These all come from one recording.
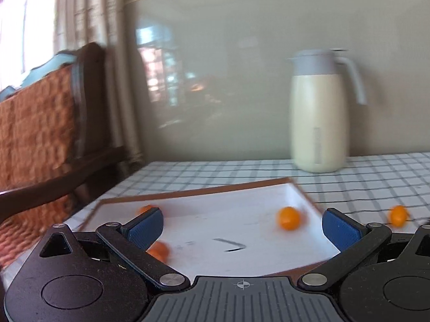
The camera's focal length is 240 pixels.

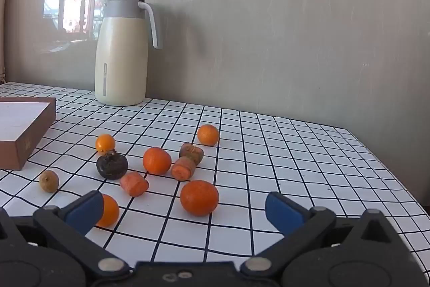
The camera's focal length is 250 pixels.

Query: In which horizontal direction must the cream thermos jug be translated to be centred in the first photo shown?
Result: Left
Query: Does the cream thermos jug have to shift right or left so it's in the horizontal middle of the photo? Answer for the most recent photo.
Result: Right
